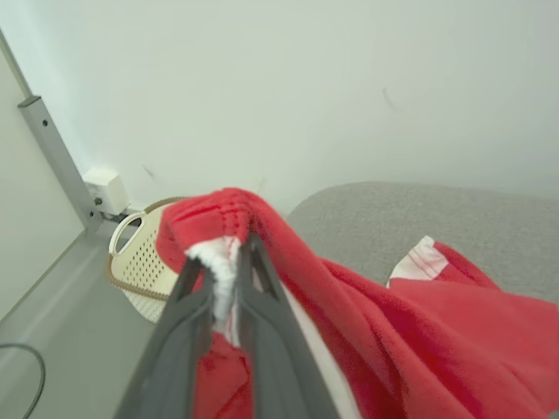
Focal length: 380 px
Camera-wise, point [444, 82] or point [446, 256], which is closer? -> point [446, 256]
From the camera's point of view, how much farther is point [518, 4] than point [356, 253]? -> 64 mm
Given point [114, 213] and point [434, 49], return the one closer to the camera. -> point [434, 49]
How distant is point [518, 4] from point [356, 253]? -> 272 mm
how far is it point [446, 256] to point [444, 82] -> 247 mm
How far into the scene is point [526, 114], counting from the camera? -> 411 mm
